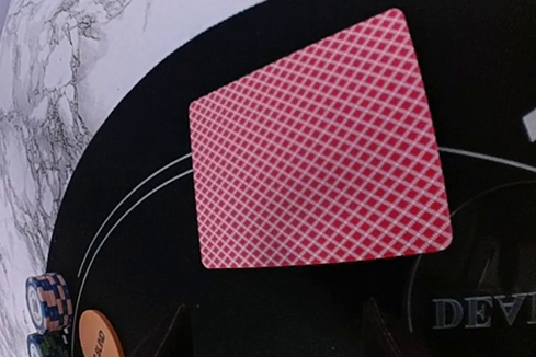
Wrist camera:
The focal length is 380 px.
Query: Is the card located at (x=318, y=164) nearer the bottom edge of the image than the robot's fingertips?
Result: No.
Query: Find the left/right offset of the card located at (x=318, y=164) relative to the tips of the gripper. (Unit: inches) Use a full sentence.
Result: With respect to the gripper tips, the lateral displacement of the card located at (x=318, y=164) is 0.5 inches right.
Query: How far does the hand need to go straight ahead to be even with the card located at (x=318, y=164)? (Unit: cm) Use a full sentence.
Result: The approach depth from the fingertips to the card located at (x=318, y=164) is about 2.9 centimeters.
